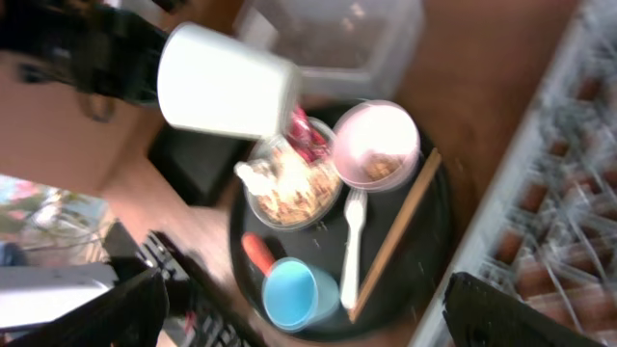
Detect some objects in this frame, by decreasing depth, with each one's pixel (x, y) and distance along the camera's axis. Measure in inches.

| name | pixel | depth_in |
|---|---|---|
| clear plastic container | [341, 48] | 22.4 |
| clear plastic container | [263, 149] | 22.2 |
| glass bowl of food | [285, 192] | 20.0 |
| red candy wrapper | [305, 140] | 19.8 |
| orange plastic handle | [258, 253] | 19.2 |
| pink bowl | [369, 127] | 17.7 |
| white fork | [355, 209] | 17.5 |
| blue cup | [297, 295] | 16.0 |
| wooden chopstick | [428, 171] | 16.0 |
| black round tray | [410, 280] | 15.1 |
| white wire rack | [544, 232] | 12.6 |

